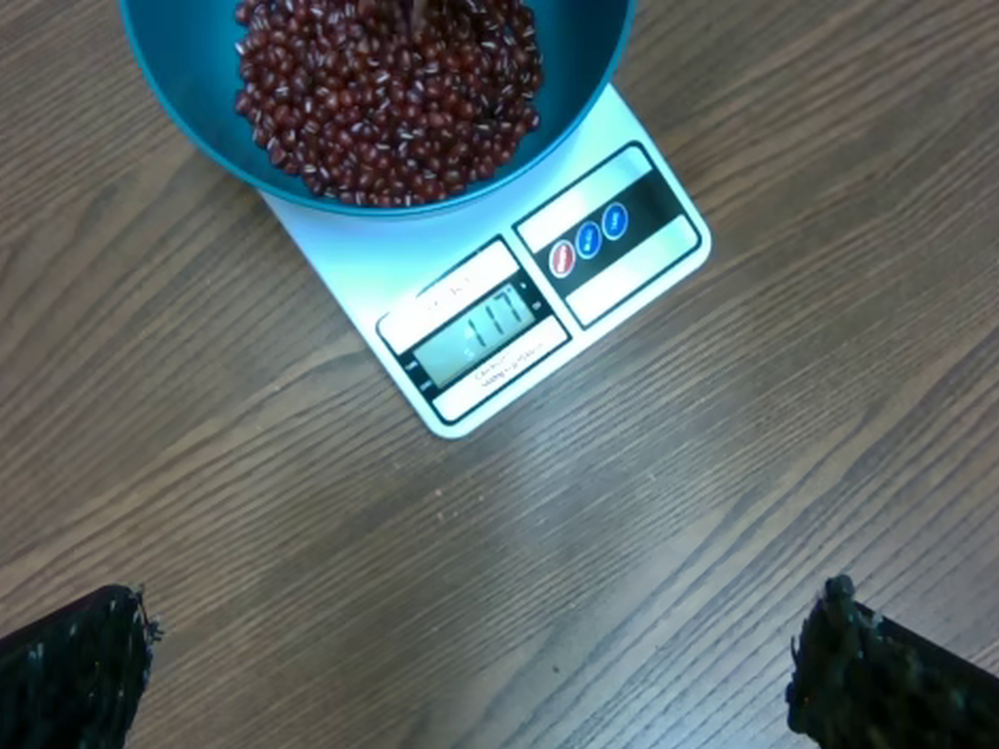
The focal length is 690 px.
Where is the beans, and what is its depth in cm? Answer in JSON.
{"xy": [387, 96], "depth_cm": 26.7}
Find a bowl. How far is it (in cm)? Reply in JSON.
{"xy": [599, 66], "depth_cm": 23.8}
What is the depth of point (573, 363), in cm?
31.9
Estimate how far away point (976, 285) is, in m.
0.325
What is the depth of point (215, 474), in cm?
31.4
